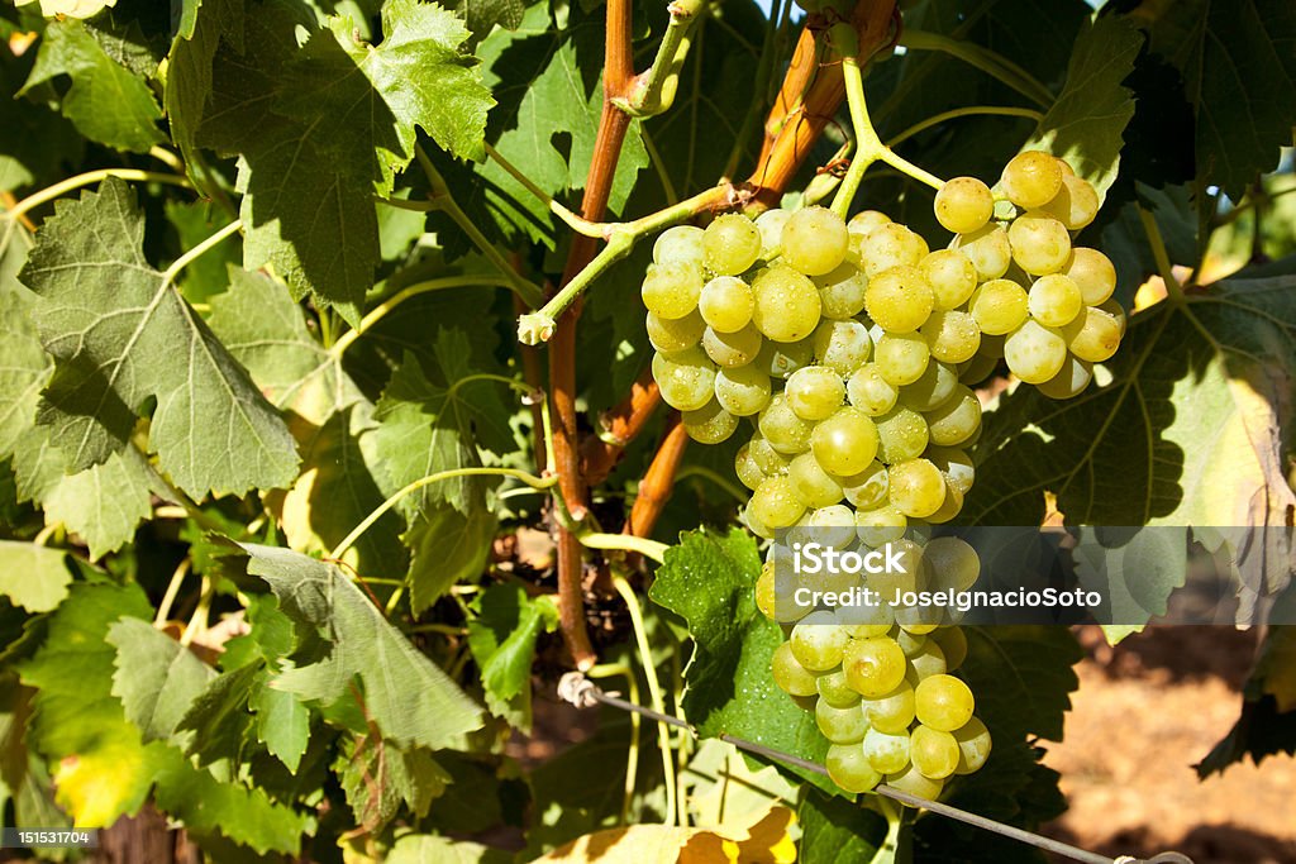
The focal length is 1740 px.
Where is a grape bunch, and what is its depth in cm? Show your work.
Position in the image: (880, 416)
Edges: (849, 789), (896, 224)
Apparent size = sqrt((896 - 849)^2 + (789 - 224)^2) = 567 px
True size: about 16.7 cm
Depth = focal length * true size / apparent size = 1740 * 16.7 / 567 = 51.2 cm
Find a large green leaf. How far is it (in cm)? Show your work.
Position in the image: (143, 357)
Edges: (44, 224), (241, 491)
Apparent size = sqrt((241 - 44)^2 + (491 - 224)^2) = 332 px
True size: about 11.9 cm
Depth = focal length * true size / apparent size = 1740 * 11.9 / 332 = 62.4 cm
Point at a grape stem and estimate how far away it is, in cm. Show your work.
Position in the image: (868, 144)
Edges: (847, 56), (849, 211)
Apparent size = sqrt((849 - 847)^2 + (211 - 56)^2) = 155 px
True size: about 4.7 cm
Depth = focal length * true size / apparent size = 1740 * 4.7 / 155 = 52.8 cm
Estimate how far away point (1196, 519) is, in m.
0.589
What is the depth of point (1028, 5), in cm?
66.2
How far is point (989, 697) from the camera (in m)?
0.710
